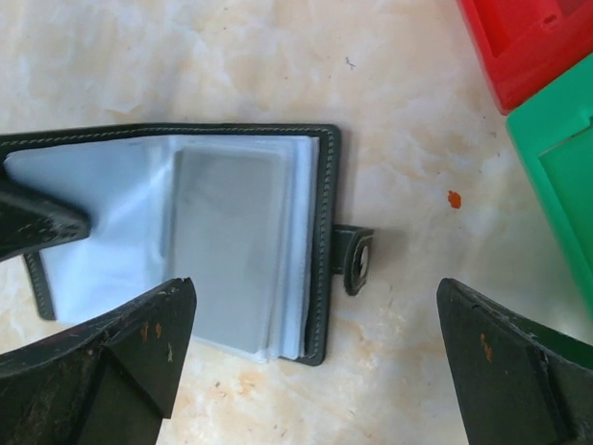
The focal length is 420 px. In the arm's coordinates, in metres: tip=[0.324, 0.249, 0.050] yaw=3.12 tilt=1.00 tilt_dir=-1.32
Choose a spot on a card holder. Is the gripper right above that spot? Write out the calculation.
Card holder: at (342, 242)
Where the gripper would land: (340, 284)
Offset right in the image ~ 0.002 m
Offset up in the image ~ 0.018 m
Image right, in the arm's axes = (cos(yaw), sin(yaw)) = (cos(3.12), sin(3.12)) = (-1.000, 0.022)
Image up, in the arm's axes = (-sin(yaw), cos(yaw)) = (-0.022, -1.000)
Move = offset right * image right + offset up * image up = 0.002 * (-1.000, 0.022) + 0.018 * (-0.022, -1.000) = (-0.002, -0.018) m
Goal = tip + move = (0.324, 0.249) + (-0.002, -0.018) = (0.322, 0.231) m
Length of the move = sqrt((-0.002)**2 + (-0.018)**2) = 0.018 m
Lined up (within 0.02 m)? 0.018 < 0.02, so yes
